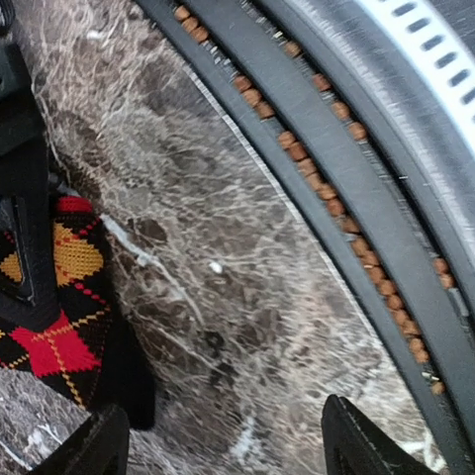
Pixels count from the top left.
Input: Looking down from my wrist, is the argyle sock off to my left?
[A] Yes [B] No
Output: [A] Yes
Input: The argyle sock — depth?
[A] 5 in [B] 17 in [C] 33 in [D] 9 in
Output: [A] 5 in
